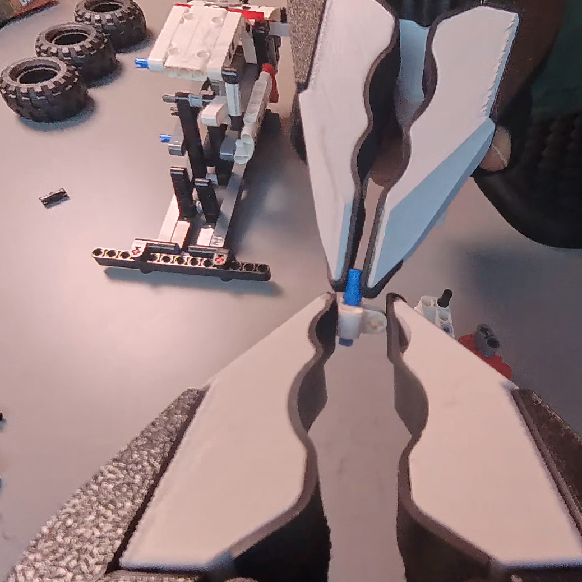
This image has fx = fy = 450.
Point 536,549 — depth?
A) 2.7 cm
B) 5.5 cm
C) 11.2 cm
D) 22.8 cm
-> B)
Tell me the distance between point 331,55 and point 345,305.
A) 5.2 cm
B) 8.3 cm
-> B)
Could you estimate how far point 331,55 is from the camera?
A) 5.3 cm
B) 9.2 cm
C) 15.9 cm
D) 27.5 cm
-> C)
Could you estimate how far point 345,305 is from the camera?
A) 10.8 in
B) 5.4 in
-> B)
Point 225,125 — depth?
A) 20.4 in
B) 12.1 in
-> B)
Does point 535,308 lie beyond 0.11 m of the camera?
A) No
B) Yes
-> B)
